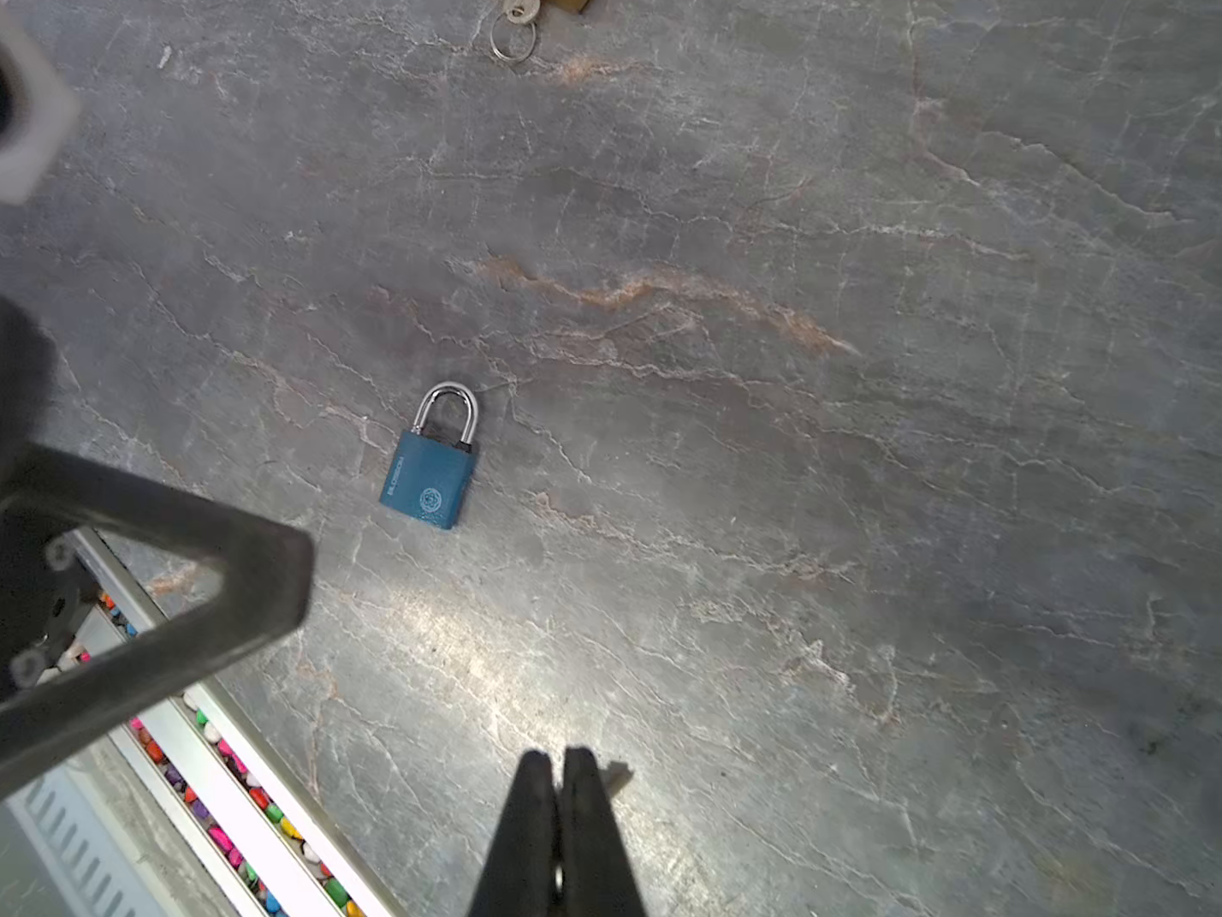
Taking its longest dimension, the padlock @ (432, 467) measures about 63 millimetres.
The breadth of the padlock @ (432, 467) is about 37 millimetres.
